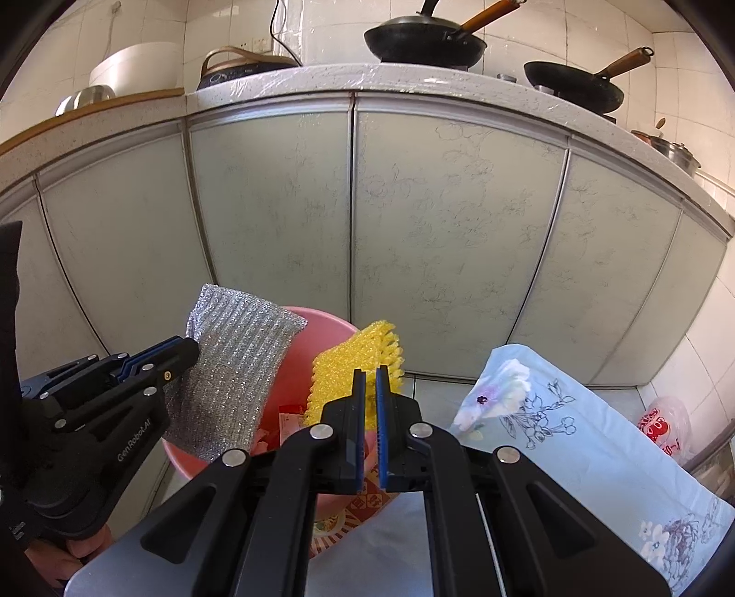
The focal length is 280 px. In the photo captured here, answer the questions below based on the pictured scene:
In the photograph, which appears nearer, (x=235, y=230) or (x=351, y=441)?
(x=351, y=441)

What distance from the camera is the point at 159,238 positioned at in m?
0.462

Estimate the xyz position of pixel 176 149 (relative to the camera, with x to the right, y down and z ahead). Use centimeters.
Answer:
(-41.0, -32.7, 43.5)

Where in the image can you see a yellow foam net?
(348,367)

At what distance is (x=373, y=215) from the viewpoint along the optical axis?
0.523 metres

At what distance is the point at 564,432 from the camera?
19.8 cm

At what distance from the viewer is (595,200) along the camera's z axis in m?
0.400

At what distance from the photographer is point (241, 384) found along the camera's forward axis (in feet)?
0.548

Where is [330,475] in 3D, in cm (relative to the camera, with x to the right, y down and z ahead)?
(-1.0, 4.7, 6.6)

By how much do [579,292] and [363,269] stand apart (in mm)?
512

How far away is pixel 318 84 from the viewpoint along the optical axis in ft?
1.209

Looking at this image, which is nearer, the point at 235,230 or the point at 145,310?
the point at 145,310

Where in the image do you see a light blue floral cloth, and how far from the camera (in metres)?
[573,441], 0.189 metres

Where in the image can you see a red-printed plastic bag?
[665, 427]

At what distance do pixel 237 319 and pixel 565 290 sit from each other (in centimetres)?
64.7

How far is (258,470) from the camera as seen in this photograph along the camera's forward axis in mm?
66

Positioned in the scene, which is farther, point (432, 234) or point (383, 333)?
point (432, 234)

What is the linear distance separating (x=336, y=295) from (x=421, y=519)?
54.1 cm

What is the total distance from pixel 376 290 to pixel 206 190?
1.509 feet

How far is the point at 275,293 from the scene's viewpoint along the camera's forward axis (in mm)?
681
